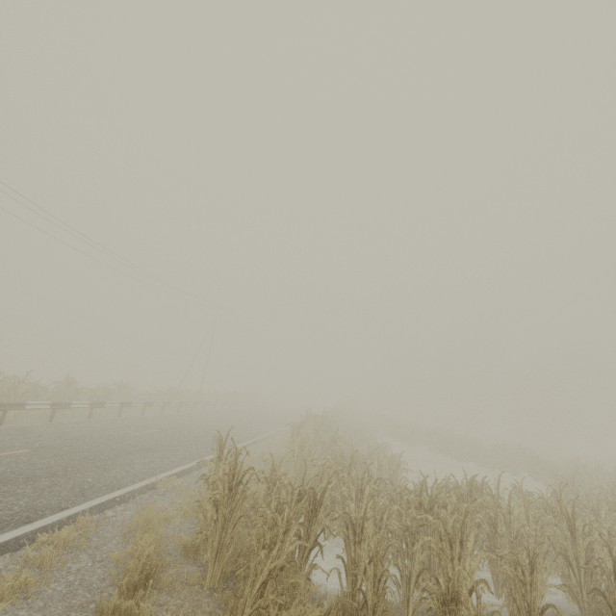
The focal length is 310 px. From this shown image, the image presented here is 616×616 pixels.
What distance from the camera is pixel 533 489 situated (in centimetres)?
1852

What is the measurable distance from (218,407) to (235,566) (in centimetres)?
3014

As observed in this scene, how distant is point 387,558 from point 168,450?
811 cm

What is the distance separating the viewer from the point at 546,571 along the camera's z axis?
7078 mm

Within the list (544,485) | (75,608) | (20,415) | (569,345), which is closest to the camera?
(75,608)

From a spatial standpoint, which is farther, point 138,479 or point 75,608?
point 138,479

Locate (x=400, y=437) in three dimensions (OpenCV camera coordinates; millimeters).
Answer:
(8755, 12202, 29031)

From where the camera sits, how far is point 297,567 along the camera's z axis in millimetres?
4227

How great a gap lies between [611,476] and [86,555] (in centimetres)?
2327

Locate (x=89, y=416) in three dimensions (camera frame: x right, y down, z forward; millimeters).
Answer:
(-10766, 5348, 15211)

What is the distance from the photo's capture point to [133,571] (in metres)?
4.08

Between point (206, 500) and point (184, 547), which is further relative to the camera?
point (184, 547)

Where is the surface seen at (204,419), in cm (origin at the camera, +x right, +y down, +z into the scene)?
(-676, 726, 2011)

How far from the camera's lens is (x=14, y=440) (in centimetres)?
916

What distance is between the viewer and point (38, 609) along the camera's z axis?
3.63 metres

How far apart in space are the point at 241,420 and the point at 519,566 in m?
20.0

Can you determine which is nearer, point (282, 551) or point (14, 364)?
point (282, 551)

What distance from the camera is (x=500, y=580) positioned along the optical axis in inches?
228

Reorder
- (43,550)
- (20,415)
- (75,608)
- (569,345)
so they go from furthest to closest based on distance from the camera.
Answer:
(569,345) → (20,415) → (43,550) → (75,608)
